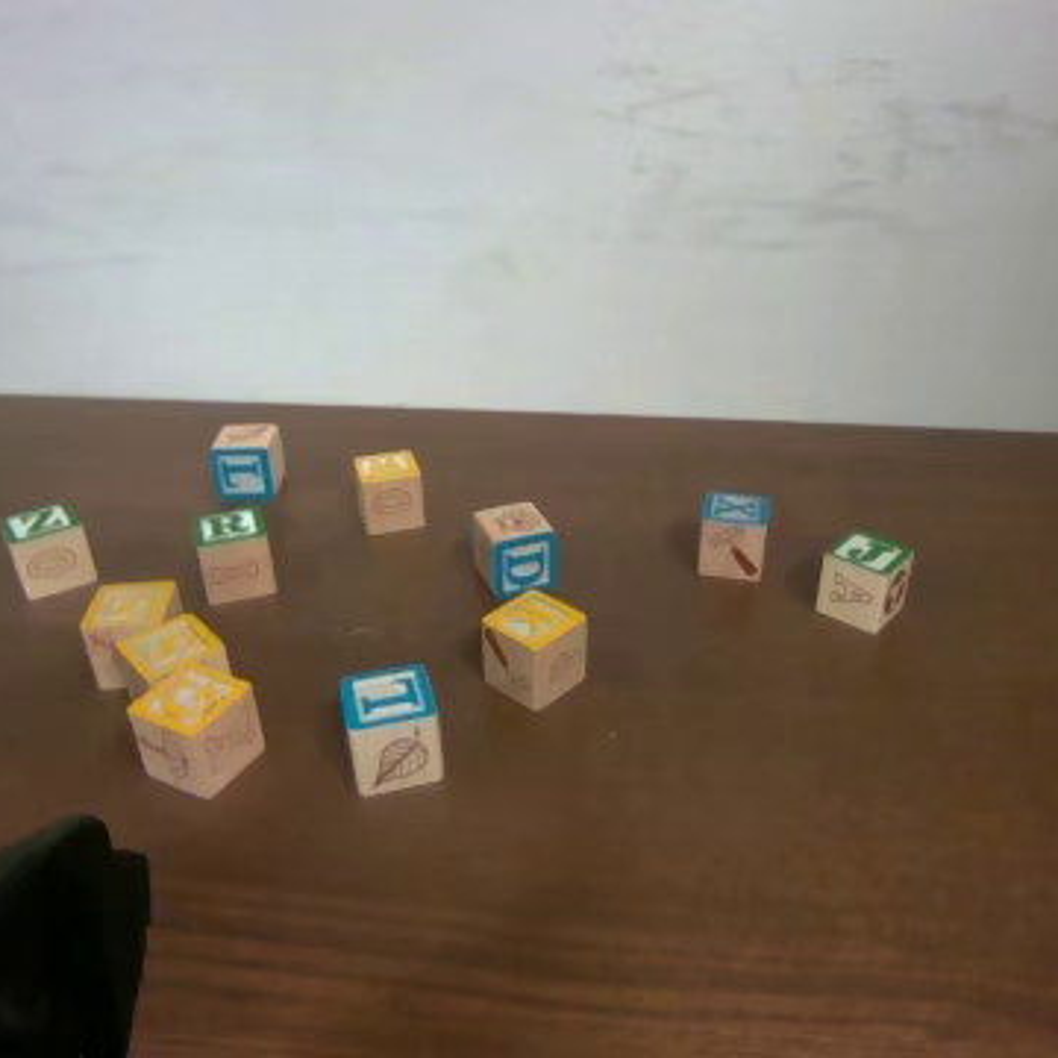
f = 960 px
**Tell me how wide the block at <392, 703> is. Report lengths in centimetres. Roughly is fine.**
Something like 3 centimetres.

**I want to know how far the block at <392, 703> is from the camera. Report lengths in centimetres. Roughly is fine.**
Estimated at 33 centimetres.

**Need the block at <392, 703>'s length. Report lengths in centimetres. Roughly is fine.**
Estimated 4 centimetres.

